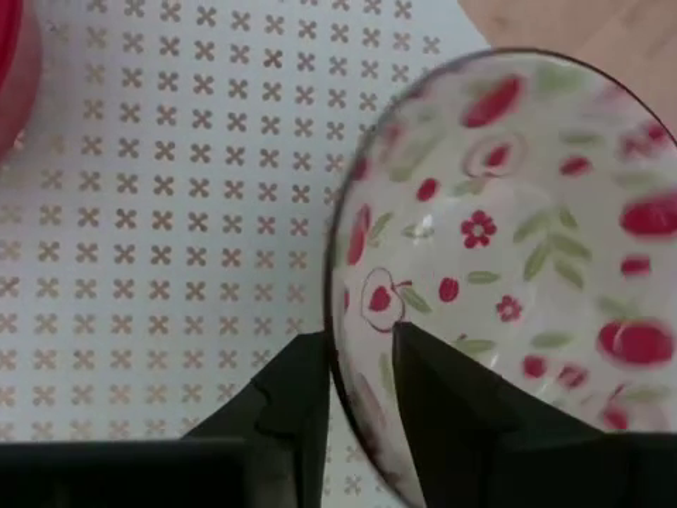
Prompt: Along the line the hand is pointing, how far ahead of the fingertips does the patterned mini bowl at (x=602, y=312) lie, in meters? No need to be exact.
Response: approximately 0.04 m

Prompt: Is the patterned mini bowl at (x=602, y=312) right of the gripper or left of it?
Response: right

